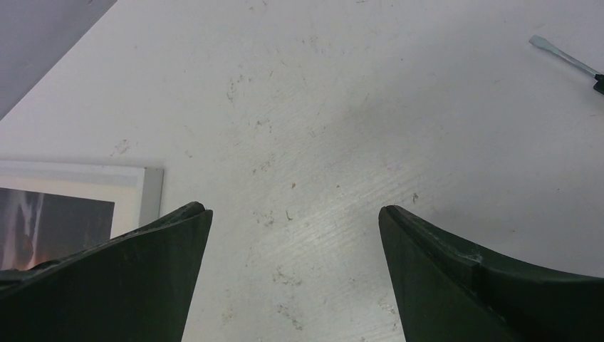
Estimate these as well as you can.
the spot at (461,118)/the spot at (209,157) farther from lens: the spot at (209,157)
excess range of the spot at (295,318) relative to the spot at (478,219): 2 in
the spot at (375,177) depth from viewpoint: 10 in
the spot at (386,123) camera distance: 10 in
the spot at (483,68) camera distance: 9 in
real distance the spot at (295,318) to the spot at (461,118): 8 in
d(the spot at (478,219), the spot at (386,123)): 4 in
